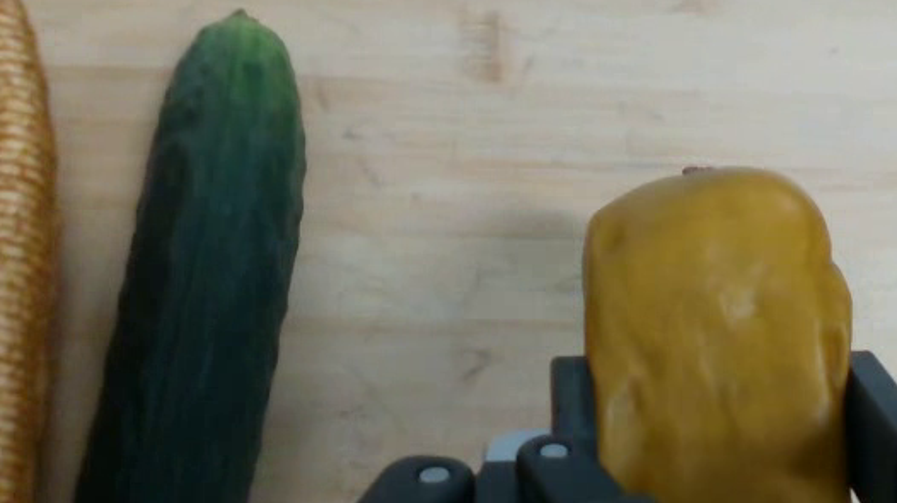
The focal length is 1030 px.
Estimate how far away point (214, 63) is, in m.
0.275
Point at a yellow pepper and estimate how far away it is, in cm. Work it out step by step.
Pixel: (720, 343)
Endpoints: (590, 371), (848, 365)
Size in pixels = sqrt((848 - 590)^2 + (371 - 365)^2) = 258 px
Physical size: about 4.5 cm
Distance from the camera = focal length * physical size / size in pixels = 1030 * 4.5 / 258 = 18.0 cm
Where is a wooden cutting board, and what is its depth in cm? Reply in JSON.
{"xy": [510, 103], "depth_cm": 30.9}
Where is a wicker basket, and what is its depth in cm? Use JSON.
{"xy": [16, 309], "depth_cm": 20.8}
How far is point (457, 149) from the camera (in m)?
0.304
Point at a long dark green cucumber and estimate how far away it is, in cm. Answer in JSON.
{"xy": [190, 377], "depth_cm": 25.0}
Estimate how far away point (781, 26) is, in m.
0.324
